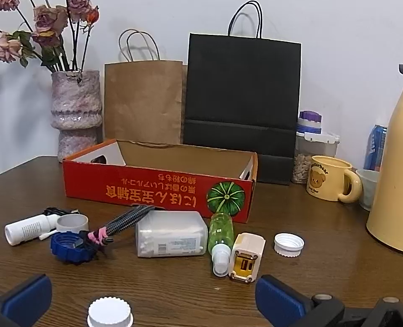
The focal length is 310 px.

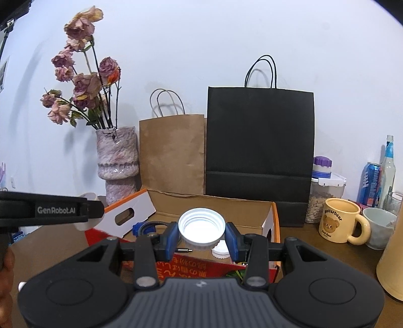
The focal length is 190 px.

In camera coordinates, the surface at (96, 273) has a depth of 54 mm.
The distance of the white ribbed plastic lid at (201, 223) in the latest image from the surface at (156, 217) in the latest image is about 357 mm.
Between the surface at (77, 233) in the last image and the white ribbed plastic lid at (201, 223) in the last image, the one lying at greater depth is the surface at (77, 233) in the last image.
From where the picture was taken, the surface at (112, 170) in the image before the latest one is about 504 mm away.
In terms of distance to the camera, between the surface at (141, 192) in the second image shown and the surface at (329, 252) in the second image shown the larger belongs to the surface at (141, 192) in the second image shown.
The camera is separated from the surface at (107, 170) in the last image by 491 mm.
